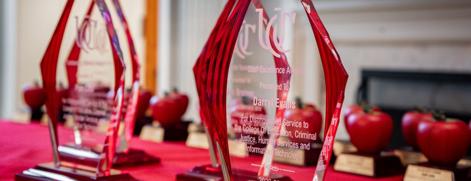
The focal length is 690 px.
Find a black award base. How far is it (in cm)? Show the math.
Location: (369, 164)
Edges: (335, 162), (403, 167)
Span in pixels = √((403 - 335)² + (167 - 162)²) = 68 px
Physical span ≈ 10.9 cm
Depth = focal length · physical span / span in pixels = 690 · 10.9 / 68 = 110.6 cm
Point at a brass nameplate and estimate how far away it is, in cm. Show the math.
Location: (354, 164)
Edges: (335, 162), (373, 167)
Span in pixels = √((373 - 335)² + (167 - 162)²) = 38 px
Physical span ≈ 6.2 cm
Depth = focal length · physical span / span in pixels = 690 · 6.2 / 38 = 112.6 cm
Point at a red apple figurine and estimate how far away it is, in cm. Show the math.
Location: (369, 131)
Edges: (346, 123), (390, 138)
Span in pixels = √((390 - 346)² + (138 - 123)²) = 46 px
Physical span ≈ 7.5 cm
Depth = focal length · physical span / span in pixels = 690 · 7.5 / 46 = 112.5 cm
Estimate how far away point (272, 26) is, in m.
0.94
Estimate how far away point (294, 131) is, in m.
0.92
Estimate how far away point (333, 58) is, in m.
0.89
